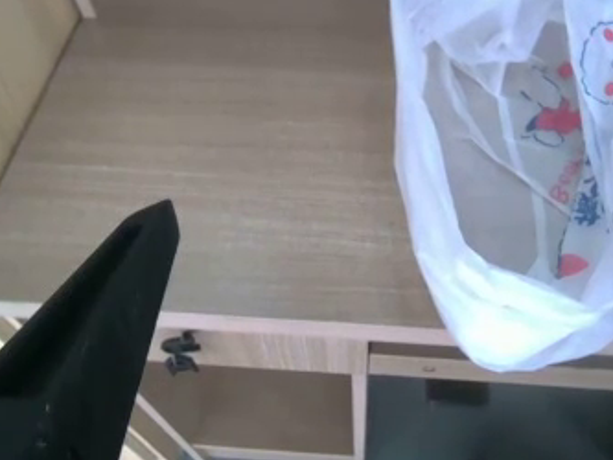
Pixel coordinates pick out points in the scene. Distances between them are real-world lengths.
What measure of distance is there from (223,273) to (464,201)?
7.62 inches

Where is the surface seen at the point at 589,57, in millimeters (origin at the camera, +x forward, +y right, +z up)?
(462, 223, 135)

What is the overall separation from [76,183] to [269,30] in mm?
236

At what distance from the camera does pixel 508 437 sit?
101.0 centimetres

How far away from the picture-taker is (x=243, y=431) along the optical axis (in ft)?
3.053

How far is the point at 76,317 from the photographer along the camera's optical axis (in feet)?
0.322

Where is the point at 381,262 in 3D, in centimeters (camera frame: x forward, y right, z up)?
(44.6, 5.6, -2.4)

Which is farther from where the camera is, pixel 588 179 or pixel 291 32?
pixel 291 32

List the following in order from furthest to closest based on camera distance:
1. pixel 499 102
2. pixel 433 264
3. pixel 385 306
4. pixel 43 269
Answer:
pixel 499 102, pixel 43 269, pixel 385 306, pixel 433 264

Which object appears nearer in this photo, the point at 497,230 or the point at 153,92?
the point at 497,230

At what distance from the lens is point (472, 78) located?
0.537 metres

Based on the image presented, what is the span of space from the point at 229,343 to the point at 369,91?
0.829ft

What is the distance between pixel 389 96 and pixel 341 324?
0.743ft

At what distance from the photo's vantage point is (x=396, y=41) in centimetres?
43.3

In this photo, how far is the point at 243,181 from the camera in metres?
0.495

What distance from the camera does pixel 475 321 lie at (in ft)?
1.176

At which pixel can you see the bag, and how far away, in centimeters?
(527, 140), 50.1 centimeters

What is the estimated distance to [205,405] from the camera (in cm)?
95.3
